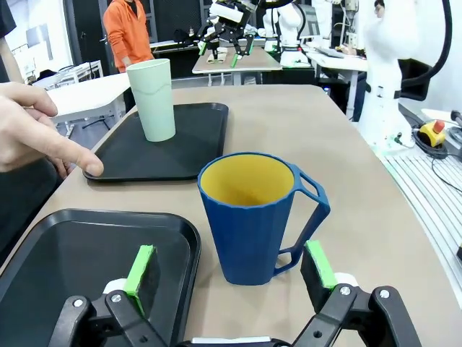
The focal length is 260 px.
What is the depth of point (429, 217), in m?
0.48
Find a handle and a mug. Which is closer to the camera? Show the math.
Handle: pixel (321, 212), depth ≈ 21.1 cm
Mug: pixel (247, 189), depth ≈ 25.3 cm
Depths: 21.1 < 25.3
Closer: handle
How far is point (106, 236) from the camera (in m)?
0.31
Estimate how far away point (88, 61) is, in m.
3.89
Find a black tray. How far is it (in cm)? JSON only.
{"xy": [132, 159], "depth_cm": 46.4}
